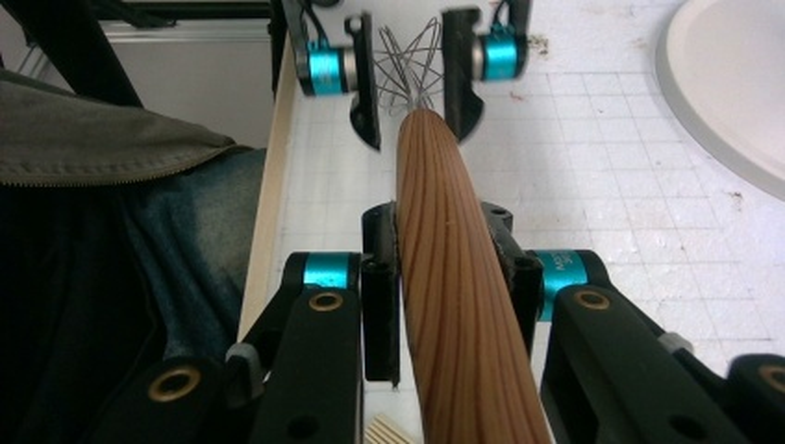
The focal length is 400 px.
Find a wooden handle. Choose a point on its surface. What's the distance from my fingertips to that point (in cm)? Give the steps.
Where the fingertips would meet: at (424, 251), depth ≈ 11.2 cm
Wooden handle: at (473, 372), depth ≈ 6.2 cm
Forward = object depth - fingertip depth = 6.2 - 11.2 = -5.0 cm
Right of the fingertips ≈ 0.3 cm
Down from the fingertips ≈ 1.5 cm
Distance = √(forward² + right² + down²) = √((-5.0)² + 0.3² + 1.5²) = 5.2 cm
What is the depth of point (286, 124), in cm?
25.6
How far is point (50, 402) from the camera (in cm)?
21.1
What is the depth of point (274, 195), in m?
0.231
